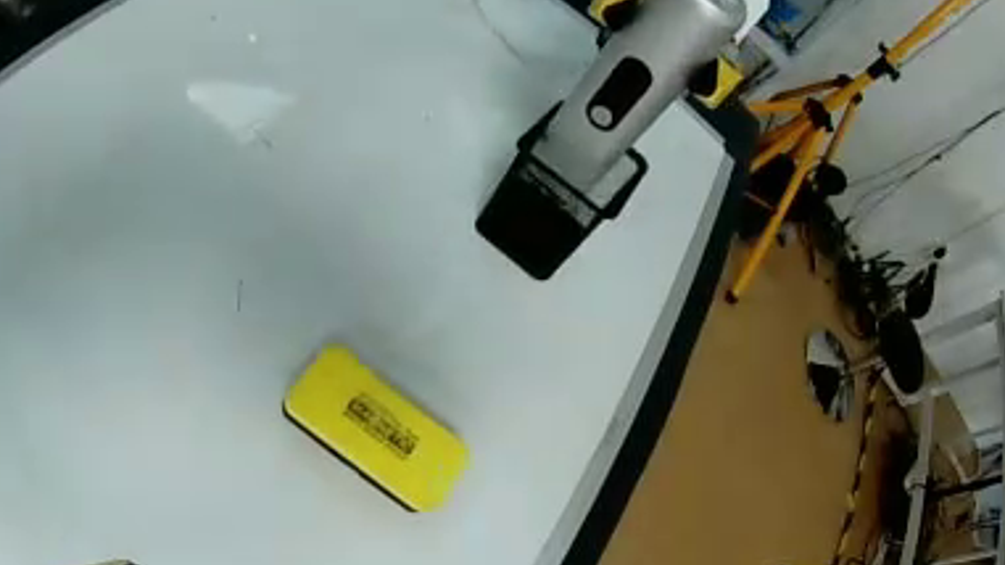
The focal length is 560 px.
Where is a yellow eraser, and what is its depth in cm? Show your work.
Pixel: (341, 402)
Edge pixels: (305, 374), (453, 489)
Span in the image = √((453 − 305)² + (489 − 374)²) = 187 px
Real span ≈ 10.9 cm
Distance = focal length × real span / span in the image = 560 × 10.9 / 187 = 32.6 cm
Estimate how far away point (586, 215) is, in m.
0.345
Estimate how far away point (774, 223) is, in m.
1.565
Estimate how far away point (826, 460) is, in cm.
165.0
